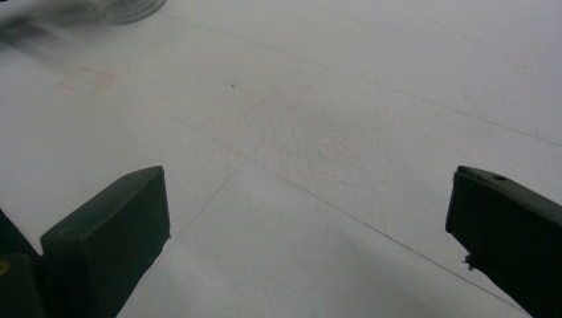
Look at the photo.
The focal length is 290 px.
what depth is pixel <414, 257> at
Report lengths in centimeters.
13 centimeters
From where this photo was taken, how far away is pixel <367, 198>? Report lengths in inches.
6 inches
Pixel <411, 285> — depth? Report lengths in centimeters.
13 centimeters
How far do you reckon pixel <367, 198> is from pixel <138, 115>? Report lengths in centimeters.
17 centimeters
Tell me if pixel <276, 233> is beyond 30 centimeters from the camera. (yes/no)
no
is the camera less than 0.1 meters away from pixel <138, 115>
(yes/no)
no
